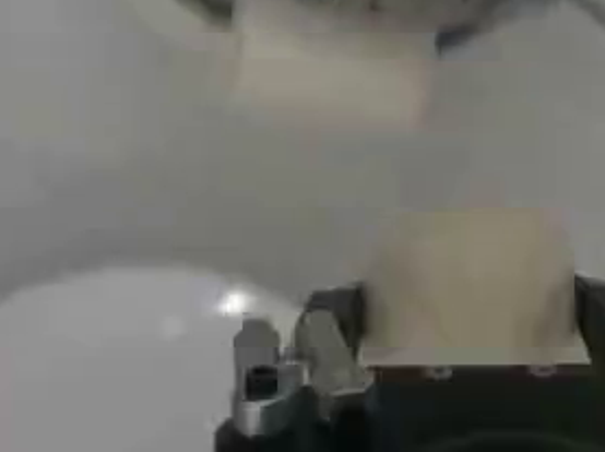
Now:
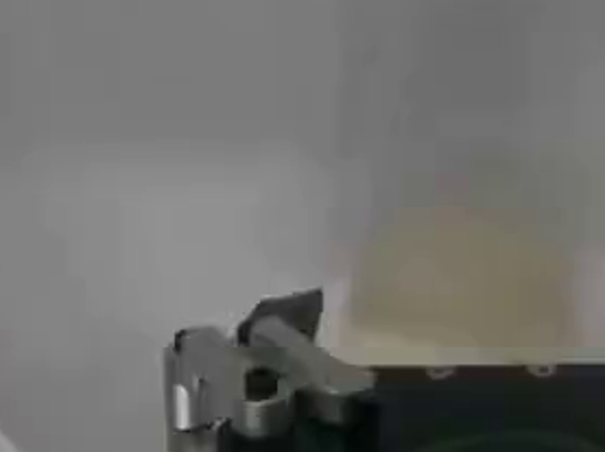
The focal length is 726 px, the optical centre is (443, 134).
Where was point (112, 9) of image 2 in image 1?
out of view
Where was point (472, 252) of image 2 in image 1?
out of view
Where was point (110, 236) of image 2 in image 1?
out of view
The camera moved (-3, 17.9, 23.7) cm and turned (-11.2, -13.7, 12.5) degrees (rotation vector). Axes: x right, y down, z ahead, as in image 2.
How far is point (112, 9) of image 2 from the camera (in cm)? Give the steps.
In image 1: out of view, so can't triangulate
Depth: about 23.2 cm
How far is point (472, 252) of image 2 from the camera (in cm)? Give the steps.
In image 1: out of view, so can't triangulate
Depth: about 26.2 cm
